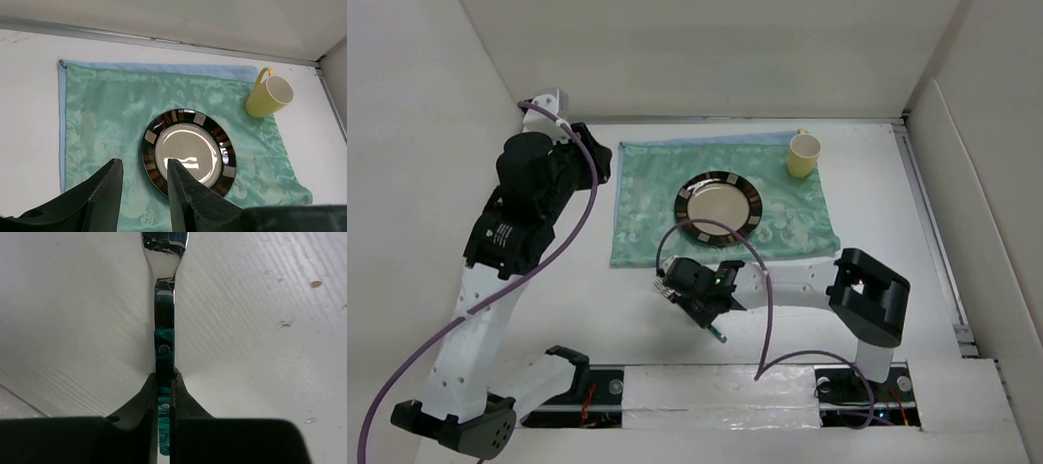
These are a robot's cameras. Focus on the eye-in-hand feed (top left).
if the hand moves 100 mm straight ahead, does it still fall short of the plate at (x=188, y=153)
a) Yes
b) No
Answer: a
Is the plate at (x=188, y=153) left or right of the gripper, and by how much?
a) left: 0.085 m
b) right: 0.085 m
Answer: b
